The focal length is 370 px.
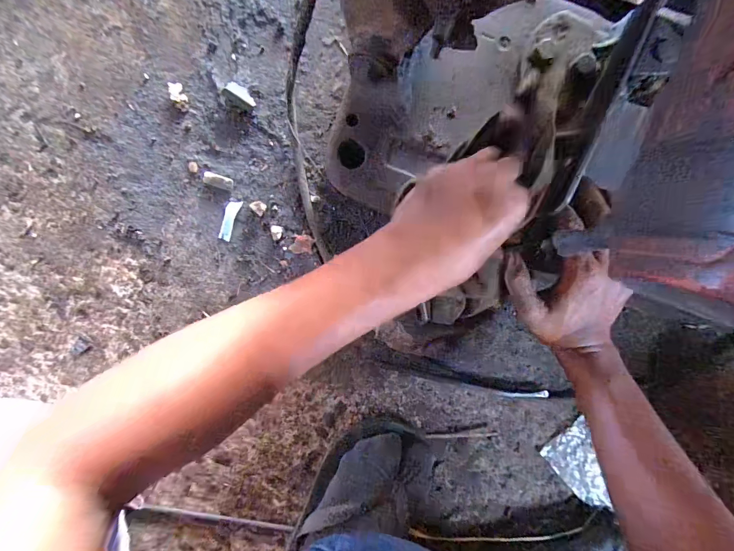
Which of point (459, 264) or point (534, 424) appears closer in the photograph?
point (459, 264)

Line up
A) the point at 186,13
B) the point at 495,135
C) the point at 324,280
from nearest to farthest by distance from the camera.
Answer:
the point at 324,280
the point at 495,135
the point at 186,13

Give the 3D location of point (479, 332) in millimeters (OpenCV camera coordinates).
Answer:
(128, 65, 418)

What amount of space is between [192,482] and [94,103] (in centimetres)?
44.1

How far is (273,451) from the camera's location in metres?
0.439

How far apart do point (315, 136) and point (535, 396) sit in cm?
38.7

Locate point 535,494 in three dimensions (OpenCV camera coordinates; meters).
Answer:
(0.202, 0.263, 0.442)

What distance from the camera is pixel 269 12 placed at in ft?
1.257

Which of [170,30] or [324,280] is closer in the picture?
[324,280]

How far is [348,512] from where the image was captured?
39.2 centimetres

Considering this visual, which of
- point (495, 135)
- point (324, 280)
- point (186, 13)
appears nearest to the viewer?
point (324, 280)

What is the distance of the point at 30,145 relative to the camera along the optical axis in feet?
1.297

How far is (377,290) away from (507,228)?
101 mm

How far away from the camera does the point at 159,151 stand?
397 mm

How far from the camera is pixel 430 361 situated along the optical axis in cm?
42.3

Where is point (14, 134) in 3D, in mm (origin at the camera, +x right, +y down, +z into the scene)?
(-377, -151, 394)

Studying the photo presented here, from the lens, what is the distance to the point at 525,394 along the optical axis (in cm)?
42.9

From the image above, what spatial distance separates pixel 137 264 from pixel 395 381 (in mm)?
323

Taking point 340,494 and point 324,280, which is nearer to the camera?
point 324,280

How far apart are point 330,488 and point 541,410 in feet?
0.849

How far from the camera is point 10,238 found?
0.403 m

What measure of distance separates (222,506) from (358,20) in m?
0.521

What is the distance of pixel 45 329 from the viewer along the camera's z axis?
41.7 cm
